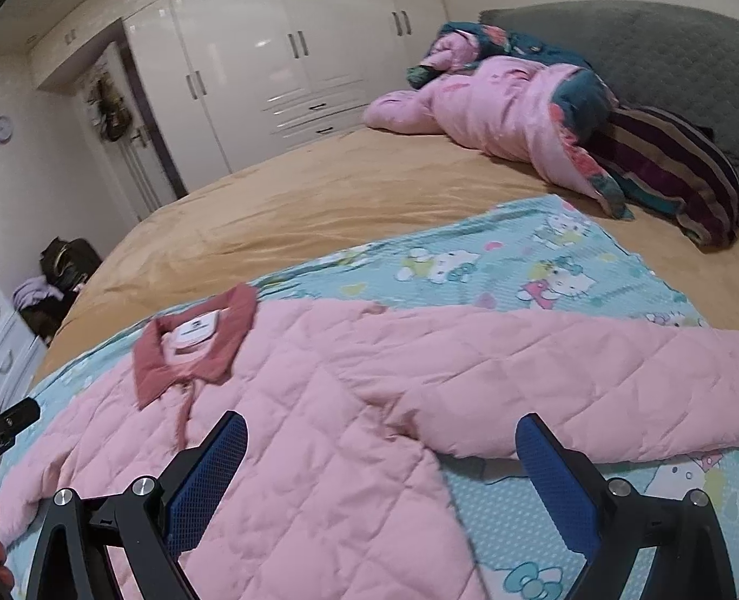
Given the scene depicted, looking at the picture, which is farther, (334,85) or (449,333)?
(334,85)

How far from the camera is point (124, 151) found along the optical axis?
219.1cm

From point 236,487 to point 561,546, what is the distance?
11.18 inches

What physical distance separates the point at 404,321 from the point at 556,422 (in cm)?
18.8

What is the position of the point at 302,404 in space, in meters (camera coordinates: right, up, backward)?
(-0.065, -0.100, -0.306)

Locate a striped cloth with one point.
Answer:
(671, 168)

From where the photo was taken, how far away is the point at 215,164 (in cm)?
222.2

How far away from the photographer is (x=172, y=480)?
2.61 inches

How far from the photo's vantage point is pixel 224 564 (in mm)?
186

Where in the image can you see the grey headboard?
(710, 77)

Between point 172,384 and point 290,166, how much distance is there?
1065 millimetres

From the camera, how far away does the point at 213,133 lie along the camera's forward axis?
2079 mm

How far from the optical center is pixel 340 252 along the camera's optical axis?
0.550 meters

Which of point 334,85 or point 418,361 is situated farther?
point 334,85

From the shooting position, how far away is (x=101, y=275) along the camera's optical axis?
969 millimetres

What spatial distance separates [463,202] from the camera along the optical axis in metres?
0.603

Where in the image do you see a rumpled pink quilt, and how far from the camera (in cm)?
(497,98), 61.0 cm

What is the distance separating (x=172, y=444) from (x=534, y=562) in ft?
1.237

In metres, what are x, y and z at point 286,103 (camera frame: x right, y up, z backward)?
(-0.619, 1.461, -2.095)

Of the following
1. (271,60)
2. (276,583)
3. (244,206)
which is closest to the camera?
(276,583)
